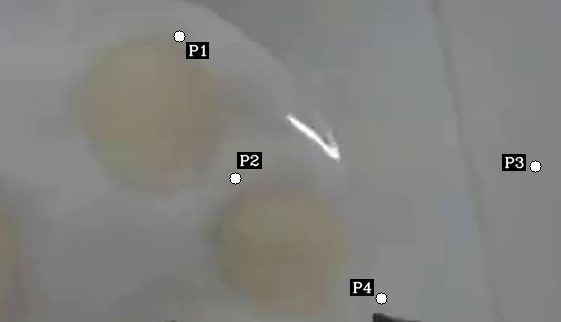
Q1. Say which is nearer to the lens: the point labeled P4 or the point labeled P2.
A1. The point labeled P2 is closer to the camera.

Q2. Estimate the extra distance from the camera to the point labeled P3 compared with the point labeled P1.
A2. It's 0.116 m deeper.

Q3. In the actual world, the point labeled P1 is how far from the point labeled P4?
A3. It's about 0.234 m.

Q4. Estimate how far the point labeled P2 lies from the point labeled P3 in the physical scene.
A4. Best guess: 0.262 m.

